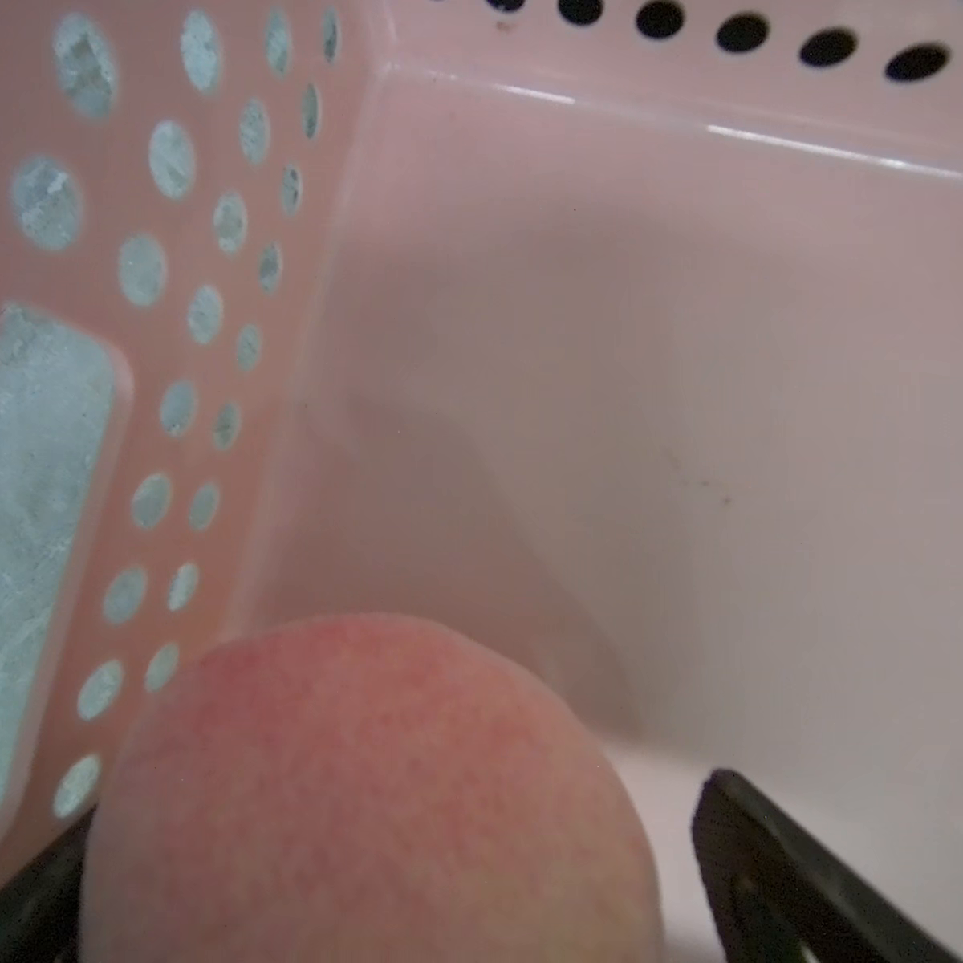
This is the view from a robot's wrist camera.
What advance is still needed to bring the fingertips level with the pink basket @ (680, 335)?
52 mm
how far is the pink basket @ (680, 335) off the gripper centerline, left or right?
right 53 mm
